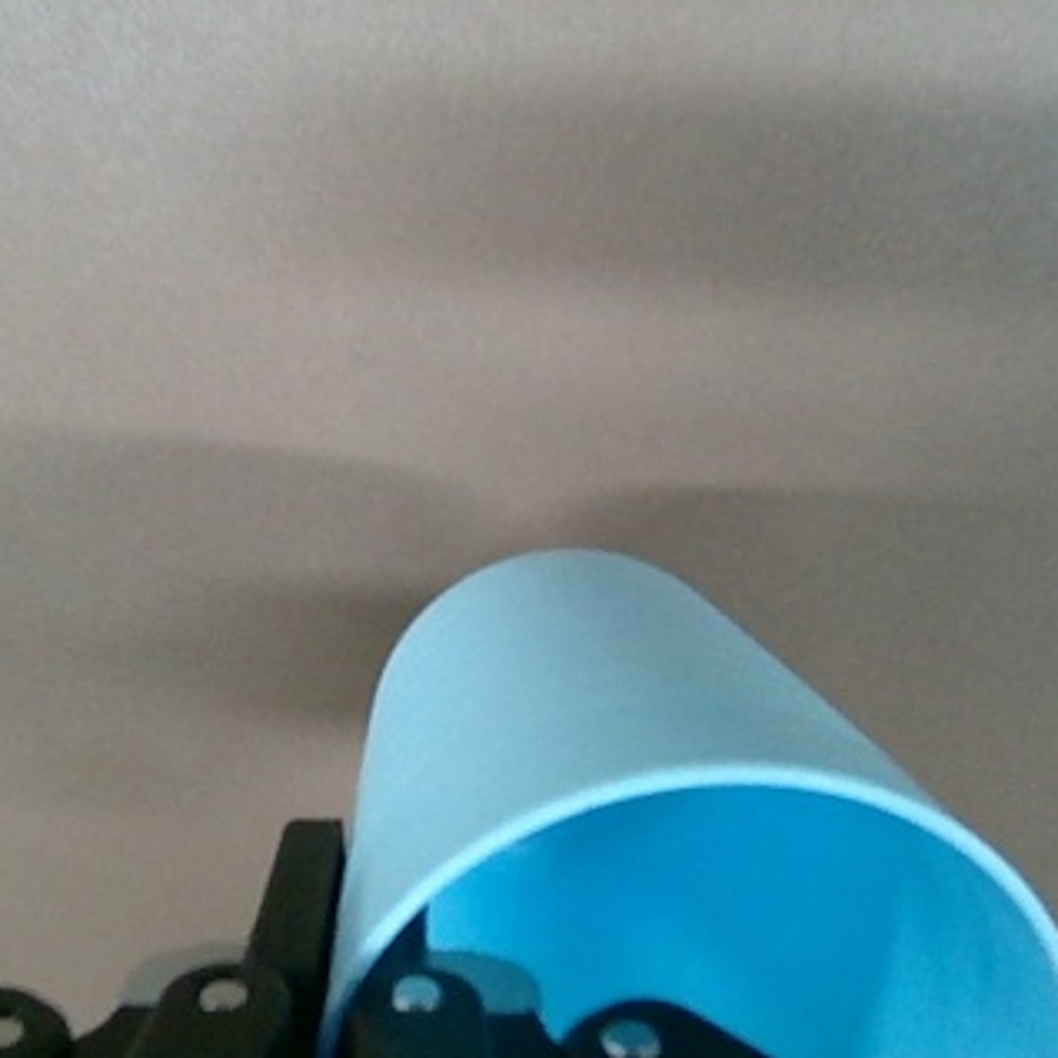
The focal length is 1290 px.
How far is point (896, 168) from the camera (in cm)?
21.9
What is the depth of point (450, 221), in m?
0.224
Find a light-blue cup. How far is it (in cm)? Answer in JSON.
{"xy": [627, 860], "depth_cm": 20.5}
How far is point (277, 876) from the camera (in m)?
0.147
